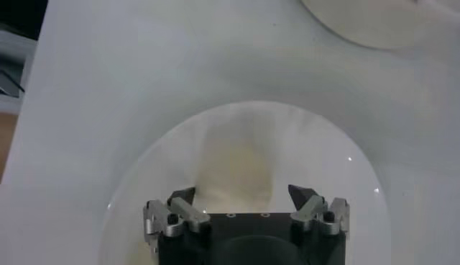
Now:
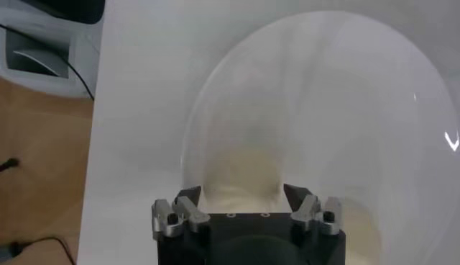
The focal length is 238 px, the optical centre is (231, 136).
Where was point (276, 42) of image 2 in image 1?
[213, 126]
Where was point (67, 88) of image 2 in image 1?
[16, 108]
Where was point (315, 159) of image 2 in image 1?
hidden
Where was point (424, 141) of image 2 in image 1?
[358, 227]
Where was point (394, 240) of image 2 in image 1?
out of view
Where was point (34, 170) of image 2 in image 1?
out of view
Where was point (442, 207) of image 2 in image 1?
out of view
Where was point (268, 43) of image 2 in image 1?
[205, 127]
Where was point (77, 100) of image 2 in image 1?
hidden
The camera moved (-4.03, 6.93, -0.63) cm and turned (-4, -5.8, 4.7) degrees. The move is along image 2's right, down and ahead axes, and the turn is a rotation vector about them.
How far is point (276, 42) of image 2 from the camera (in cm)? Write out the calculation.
In image 1: (213, 126)
Lens distortion: small
Without the rotation = (213, 126) rotated by (4, 5.8, -4.7) degrees = (236, 110)
Parallax in y = 110 − 42 = 68 px
Pixels from centre = 110 − 136 = -26 px
Depth = (focal length × move down − pixels from centre × move ahead) / parallax = (238 × 6.93 − (-26) × (-0.63)) / 68 = (1649.34 − 16.38) / 68 = 1632.96 / 68 = 24.0 cm
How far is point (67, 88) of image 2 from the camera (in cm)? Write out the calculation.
In image 1: (16, 108)
Lens distortion: small
Without the rotation = (16, 108) rotated by (4, 5.8, -4.7) degrees = (53, 110)
Parallax in y = 110 − 88 = 22 px
Pixels from centre = 110 − 136 = -26 px
Depth = (focal length × move down − pixels from centre × move ahead) / parallax = (238 × 6.93 − (-26) × (-0.63)) / 22 = (1649.34 − 16.38) / 22 = 1632.96 / 22 = 74.2 cm
